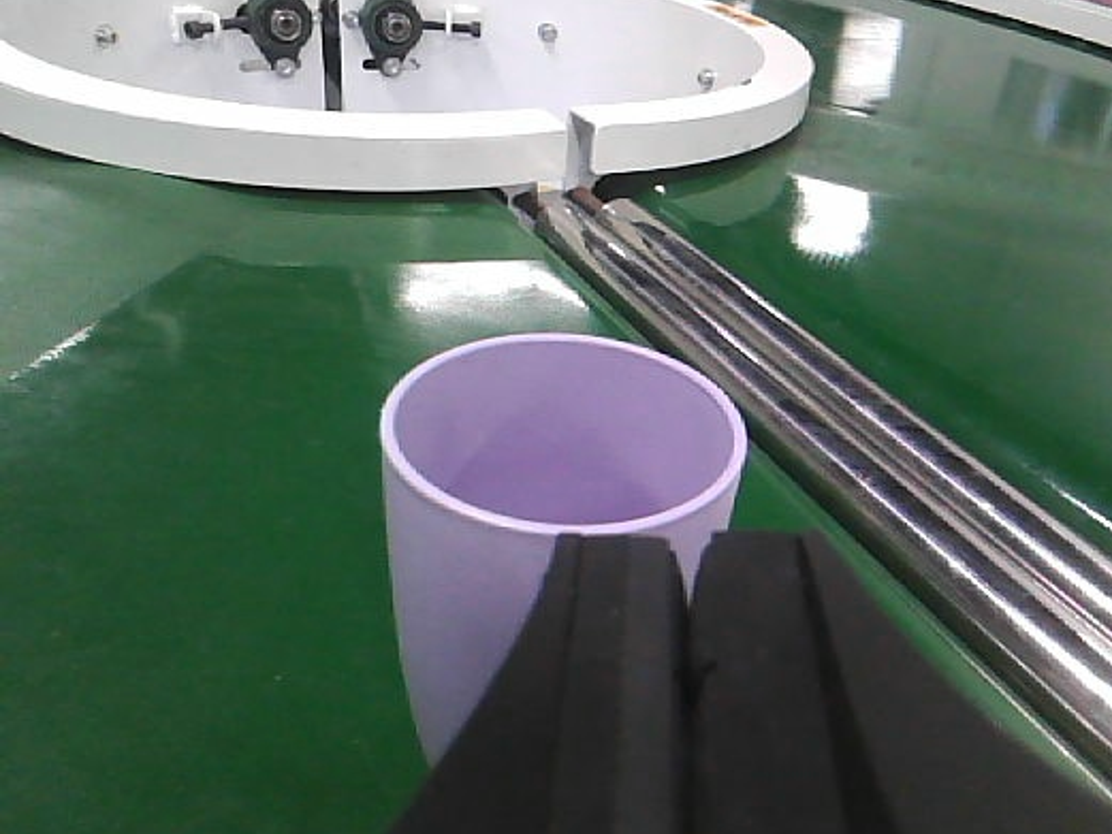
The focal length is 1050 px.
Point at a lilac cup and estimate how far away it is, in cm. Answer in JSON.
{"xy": [523, 438], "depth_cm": 26.8}
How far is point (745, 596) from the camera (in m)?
0.101
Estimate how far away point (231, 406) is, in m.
0.398
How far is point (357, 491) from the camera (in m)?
0.363
